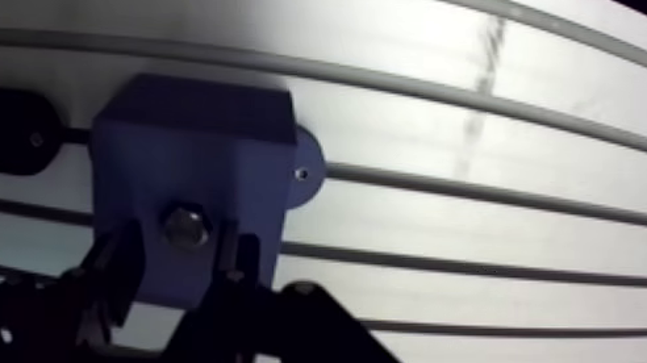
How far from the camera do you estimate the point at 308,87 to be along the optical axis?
0.24 meters

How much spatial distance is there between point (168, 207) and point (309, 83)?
0.10m

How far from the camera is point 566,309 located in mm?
321

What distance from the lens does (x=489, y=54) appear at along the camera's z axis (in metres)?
0.24

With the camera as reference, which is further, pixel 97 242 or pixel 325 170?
pixel 325 170

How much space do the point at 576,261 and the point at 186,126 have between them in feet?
0.86

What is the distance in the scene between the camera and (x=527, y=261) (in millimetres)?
297

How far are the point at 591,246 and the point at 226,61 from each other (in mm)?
253

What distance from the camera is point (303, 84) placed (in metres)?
0.24

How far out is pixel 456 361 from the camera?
33.1 cm

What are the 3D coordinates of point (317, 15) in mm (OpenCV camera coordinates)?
(-2, -76, 223)

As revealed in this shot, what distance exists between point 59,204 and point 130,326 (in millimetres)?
94

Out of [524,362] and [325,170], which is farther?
[524,362]

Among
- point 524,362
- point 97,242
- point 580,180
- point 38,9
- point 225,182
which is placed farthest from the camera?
point 524,362

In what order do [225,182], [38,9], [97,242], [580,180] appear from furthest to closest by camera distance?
[580,180] > [38,9] > [225,182] > [97,242]

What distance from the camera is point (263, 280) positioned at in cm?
19.8

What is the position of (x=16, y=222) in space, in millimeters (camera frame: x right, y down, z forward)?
(-178, 24, 254)

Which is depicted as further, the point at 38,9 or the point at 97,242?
the point at 38,9

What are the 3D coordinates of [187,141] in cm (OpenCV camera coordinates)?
(-4.7, -1.4, 17.0)

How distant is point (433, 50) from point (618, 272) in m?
0.22

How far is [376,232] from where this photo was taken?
0.28 meters

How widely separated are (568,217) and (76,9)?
0.30 m

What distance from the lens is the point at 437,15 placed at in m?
0.23
